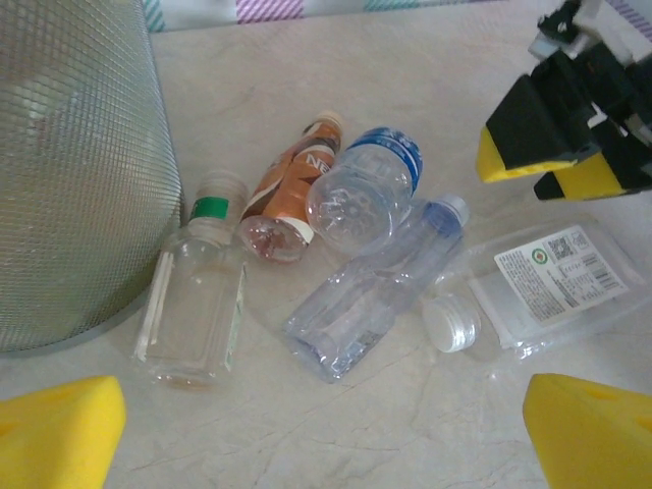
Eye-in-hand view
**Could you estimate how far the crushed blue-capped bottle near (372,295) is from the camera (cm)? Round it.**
33 cm

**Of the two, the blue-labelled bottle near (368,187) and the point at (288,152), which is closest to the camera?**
the blue-labelled bottle near (368,187)

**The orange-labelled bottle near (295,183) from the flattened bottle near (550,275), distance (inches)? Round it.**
8 in

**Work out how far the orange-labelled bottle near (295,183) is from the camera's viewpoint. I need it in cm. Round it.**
30 cm

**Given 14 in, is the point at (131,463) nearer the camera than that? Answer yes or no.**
yes

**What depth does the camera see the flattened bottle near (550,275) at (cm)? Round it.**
29 cm

